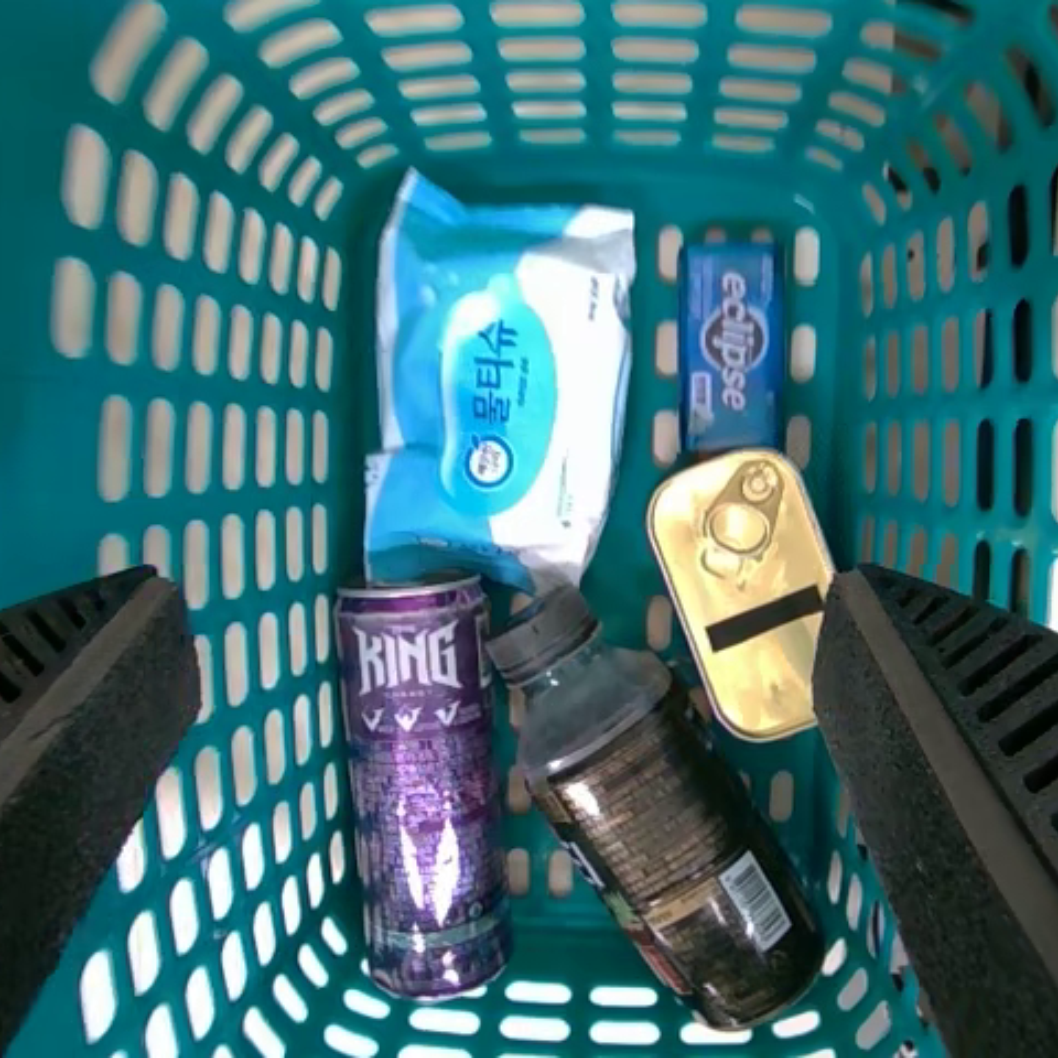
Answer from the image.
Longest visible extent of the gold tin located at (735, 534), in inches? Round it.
4 inches
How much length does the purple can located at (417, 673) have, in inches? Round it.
6 inches
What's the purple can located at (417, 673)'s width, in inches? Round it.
2 inches
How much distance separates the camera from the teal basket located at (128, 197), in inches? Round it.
8 inches
